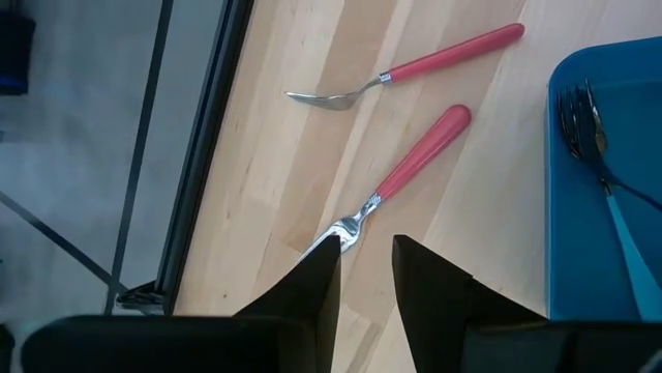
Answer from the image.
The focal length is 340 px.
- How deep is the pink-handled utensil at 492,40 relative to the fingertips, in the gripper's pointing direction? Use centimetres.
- 16.7cm
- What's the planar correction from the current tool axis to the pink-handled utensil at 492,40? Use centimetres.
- Right by 10.4cm, up by 7.5cm
